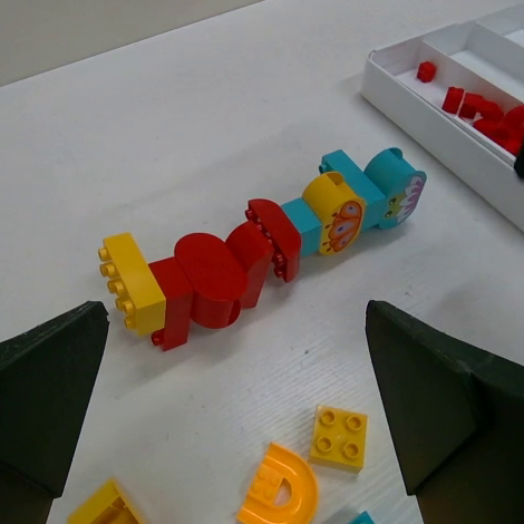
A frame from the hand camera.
Q1. After mirroring the image left-to-right, which would appear higher, the yellow brick near 339,429 or the red block near 168,273?
A1. the red block

Q2. Which direction, left or right as seen by the camera, moves the yellow brick near 339,429 horizontally farther from the red block near 168,273?
A2. right

Q3. If a laser pointer held at the yellow brick near 339,429 put its dot on the red block near 168,273, in which direction across the image was it shining, left or right?
A3. left

Q4. If the image is read out row by row starting from the top, is the red block near 168,273 reached after the yellow brick near 339,429?
A4. no

